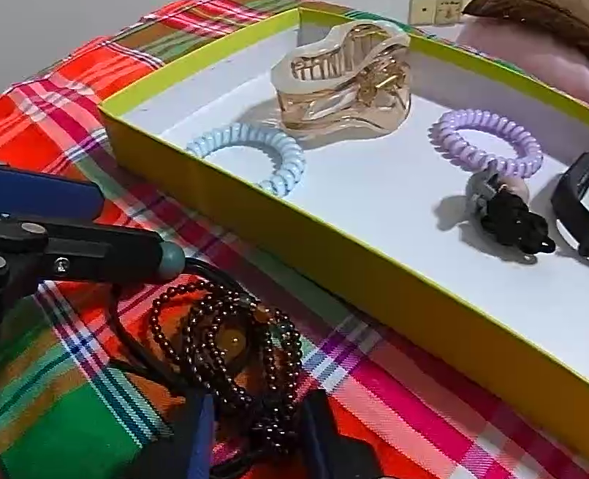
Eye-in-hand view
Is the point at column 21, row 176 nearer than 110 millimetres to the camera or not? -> No.
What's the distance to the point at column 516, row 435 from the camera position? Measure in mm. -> 115
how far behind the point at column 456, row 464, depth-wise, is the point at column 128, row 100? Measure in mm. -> 81
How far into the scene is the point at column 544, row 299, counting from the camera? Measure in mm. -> 145
